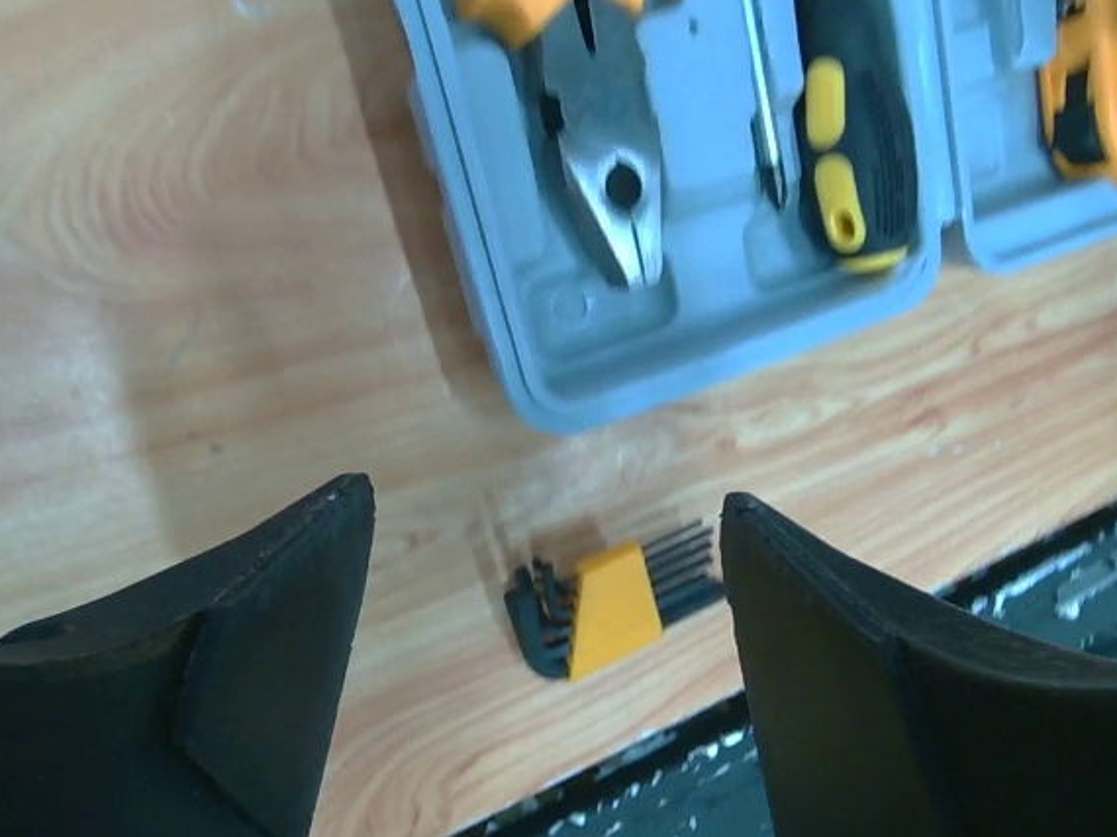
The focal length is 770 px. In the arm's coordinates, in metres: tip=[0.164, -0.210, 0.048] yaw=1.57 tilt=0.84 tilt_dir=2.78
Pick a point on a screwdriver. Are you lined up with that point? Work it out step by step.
Screwdriver: at (855, 126)
Going straight down, the gripper lands at: (489, 468)
Offset right in the image ≈ 0.077 m
Offset up in the image ≈ 0.081 m
Image right, in the arm's axes = (cos(yaw), sin(yaw)) = (cos(1.57), sin(1.57)) = (0.001, 1.000)
Image up, in the arm's axes = (-sin(yaw), cos(yaw)) = (-1.000, 0.001)
Move = offset right × image right + offset up × image up = 0.077 × (0.001, 1.000) + 0.081 × (-1.000, 0.001) = (-0.081, 0.077) m
Target = tip + move = (0.164, -0.210) + (-0.081, 0.077) = (0.083, -0.133) m
Distance to move = √((-0.081)² + 0.077²) = 0.112 m
Lined up (within 0.02 m)? 0.112 ≥ 0.02, so no
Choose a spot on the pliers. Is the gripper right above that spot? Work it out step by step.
Pliers: at (559, 6)
Going straight down, the gripper lands at: (489, 468)
Offset right in the image ≈ 0.005 m
Offset up in the image ≈ 0.097 m
Image right, in the arm's axes = (cos(yaw), sin(yaw)) = (cos(1.57), sin(1.57)) = (0.001, 1.000)
Image up, in the arm's axes = (-sin(yaw), cos(yaw)) = (-1.000, 0.001)
Move = offset right × image right + offset up × image up = 0.005 × (0.001, 1.000) + 0.097 × (-1.000, 0.001) = (-0.097, 0.005) m
Target = tip + move = (0.164, -0.210) + (-0.097, 0.005) = (0.067, -0.205) m
Distance to move = √((-0.097)² + 0.005²) = 0.097 m
Lined up (within 0.02 m)? 0.097 ≥ 0.02, so no
